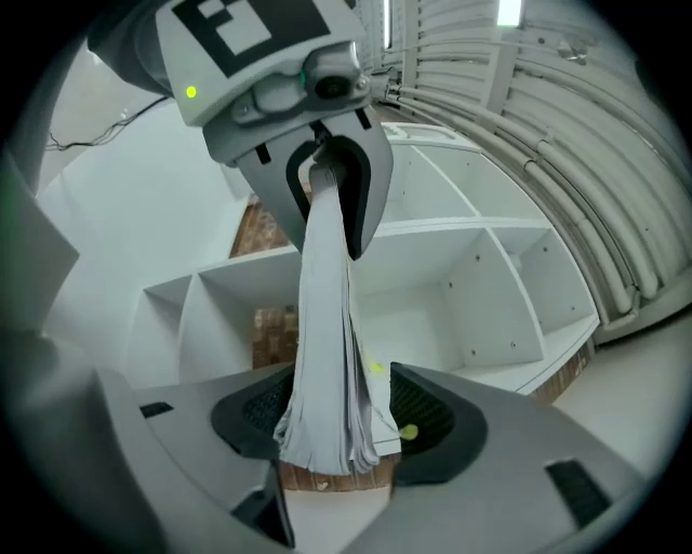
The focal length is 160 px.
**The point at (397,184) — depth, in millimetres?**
573 mm

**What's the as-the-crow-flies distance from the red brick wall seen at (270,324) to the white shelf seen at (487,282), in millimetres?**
575 mm

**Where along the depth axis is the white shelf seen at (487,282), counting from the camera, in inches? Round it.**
10 in

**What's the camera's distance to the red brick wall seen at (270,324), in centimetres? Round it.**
48 cm

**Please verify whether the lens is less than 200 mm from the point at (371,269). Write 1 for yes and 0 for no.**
0

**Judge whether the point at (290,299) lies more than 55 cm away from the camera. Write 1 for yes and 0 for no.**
0

